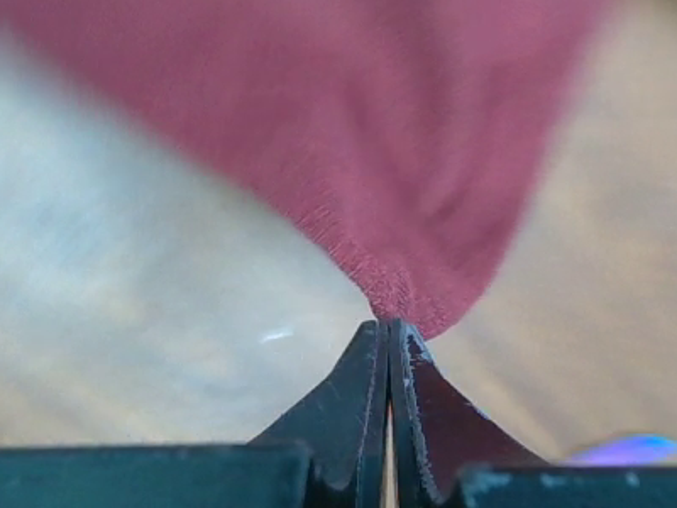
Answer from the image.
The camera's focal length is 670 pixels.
Q: distance from camera to the surface at (x=662, y=266)?
A: 0.354 metres.
Q: Does the surface at (x=525, y=209) appear deeper in the image than the surface at (x=259, y=71)? (Y/N)
A: Y.
Q: Estimate the real-world distance between the surface at (x=473, y=46) and the surface at (x=259, y=71).
A: 0.098 metres.
Q: Pick the farther one: the surface at (x=672, y=312) or the surface at (x=53, y=143).
A: The surface at (x=672, y=312).
Q: I'm wondering how far the surface at (x=672, y=312) is from the surface at (x=525, y=209).
A: 0.114 metres.
Q: how about the surface at (x=341, y=280), is it farther than 0.6 metres from the camera
(Y/N)
A: N.
Q: please estimate depth for the surface at (x=473, y=46)
A: 0.303 metres.
